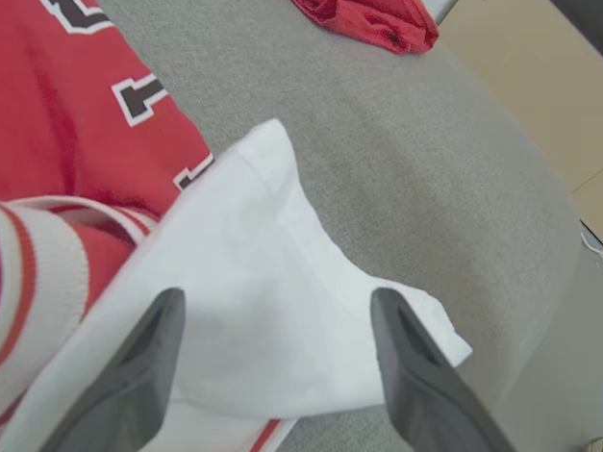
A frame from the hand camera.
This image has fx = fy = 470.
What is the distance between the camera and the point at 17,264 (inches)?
3.4 in or so.

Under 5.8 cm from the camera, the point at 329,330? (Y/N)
N.

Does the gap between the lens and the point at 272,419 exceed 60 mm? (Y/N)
Y.

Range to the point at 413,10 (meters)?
Estimated at 0.414 m.

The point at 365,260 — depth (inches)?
Looks like 9.7 in.

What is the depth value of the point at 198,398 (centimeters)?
The point at 198,398 sits about 12.3 cm away.

